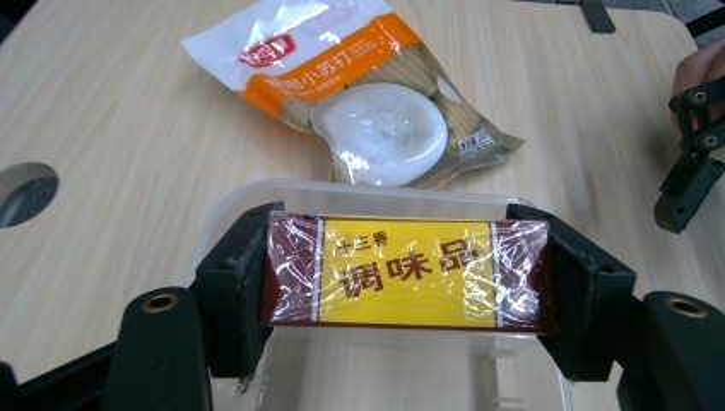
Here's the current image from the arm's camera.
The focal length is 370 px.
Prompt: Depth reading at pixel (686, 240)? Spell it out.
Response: Twenty-four centimetres.

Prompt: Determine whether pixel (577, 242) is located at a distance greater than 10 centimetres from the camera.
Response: No.

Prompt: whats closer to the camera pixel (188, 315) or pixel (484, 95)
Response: Pixel (188, 315).

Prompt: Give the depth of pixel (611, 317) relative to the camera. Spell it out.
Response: Seven centimetres.

